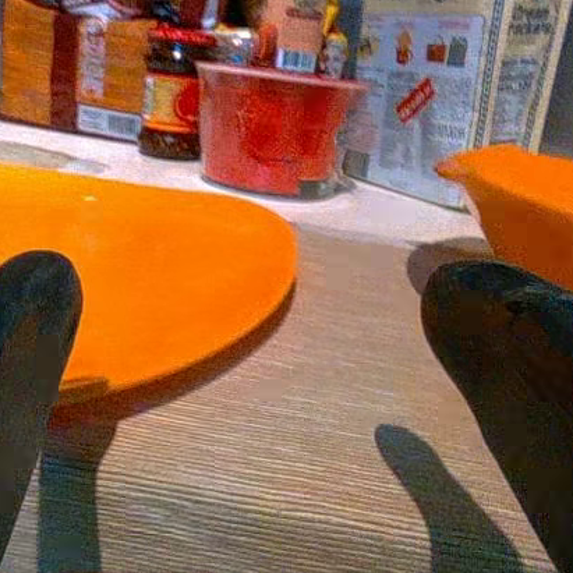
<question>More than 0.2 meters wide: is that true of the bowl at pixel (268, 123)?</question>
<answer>no</answer>
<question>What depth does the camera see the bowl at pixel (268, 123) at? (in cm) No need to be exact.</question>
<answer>around 37 centimeters</answer>
